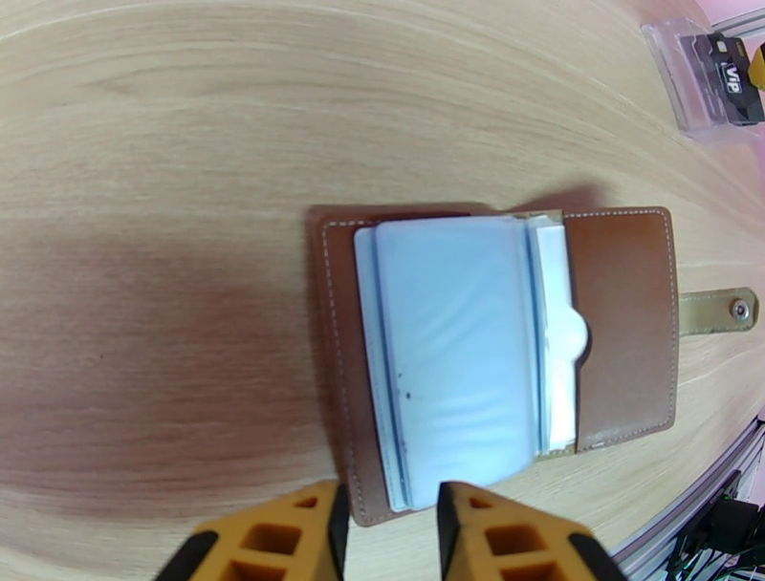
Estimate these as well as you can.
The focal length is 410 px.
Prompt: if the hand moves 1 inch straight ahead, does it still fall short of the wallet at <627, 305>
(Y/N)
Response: Y.

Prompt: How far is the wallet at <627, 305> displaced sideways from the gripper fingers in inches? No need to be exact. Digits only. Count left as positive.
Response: -4

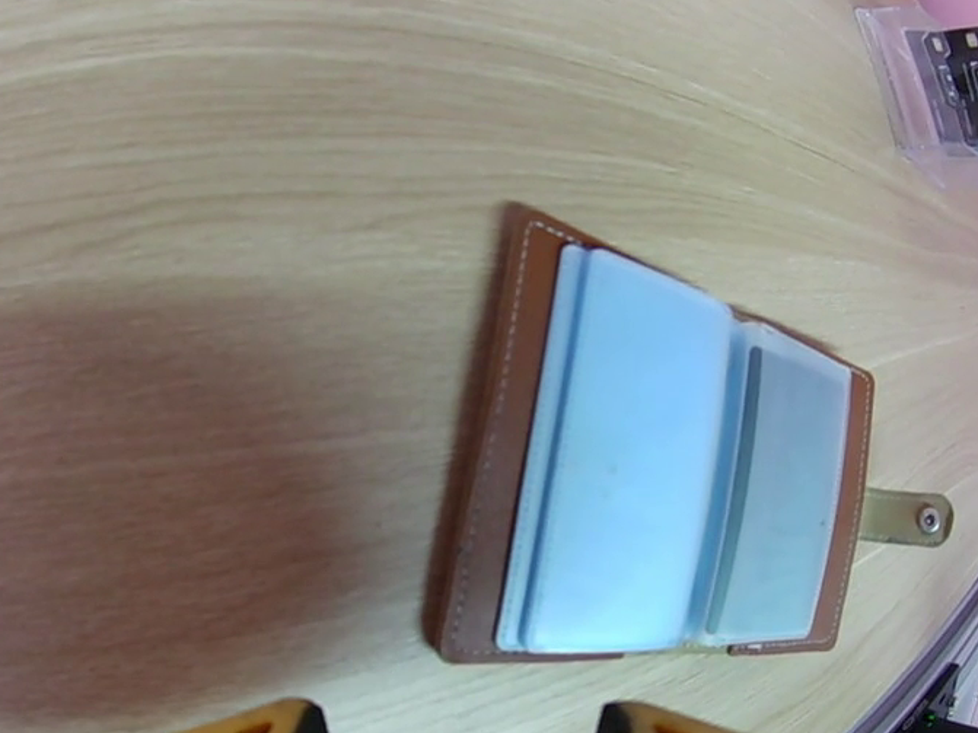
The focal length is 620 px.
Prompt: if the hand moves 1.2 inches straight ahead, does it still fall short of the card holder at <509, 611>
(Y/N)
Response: Y.

